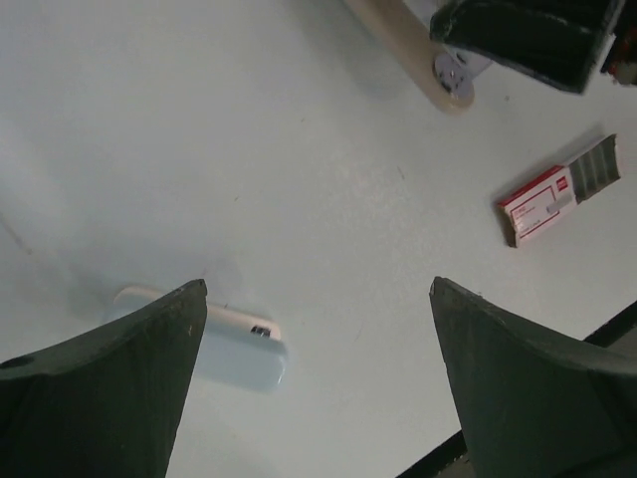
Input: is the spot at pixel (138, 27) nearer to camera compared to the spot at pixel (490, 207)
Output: Yes.
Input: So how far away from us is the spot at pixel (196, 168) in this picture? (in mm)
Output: 231 mm.
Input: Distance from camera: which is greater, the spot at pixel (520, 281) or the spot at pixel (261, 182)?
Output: The spot at pixel (520, 281).
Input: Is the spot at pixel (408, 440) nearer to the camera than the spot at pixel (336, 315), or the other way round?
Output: The spot at pixel (336, 315).
